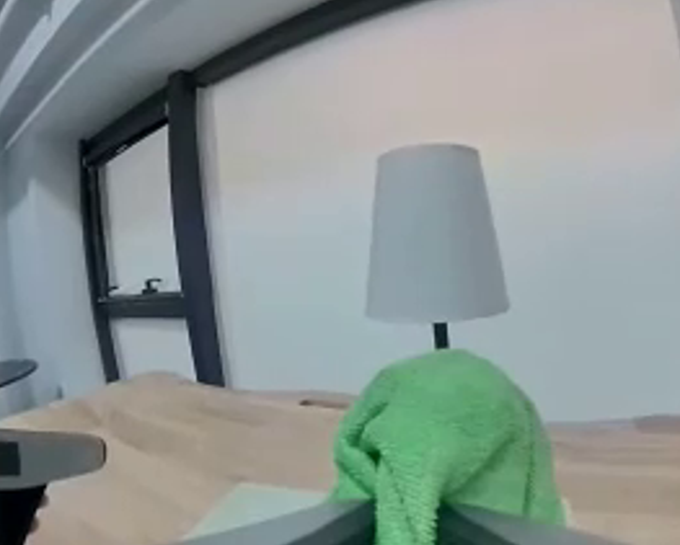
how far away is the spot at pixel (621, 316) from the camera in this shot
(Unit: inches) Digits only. 28.5
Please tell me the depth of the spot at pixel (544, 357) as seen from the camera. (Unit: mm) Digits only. 831
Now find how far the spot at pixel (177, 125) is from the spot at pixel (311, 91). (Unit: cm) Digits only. 57.5
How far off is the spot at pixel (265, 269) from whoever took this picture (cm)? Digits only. 132.7
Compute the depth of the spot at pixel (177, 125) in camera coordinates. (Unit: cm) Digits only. 141.7
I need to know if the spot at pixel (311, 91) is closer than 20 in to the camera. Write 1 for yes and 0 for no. 0
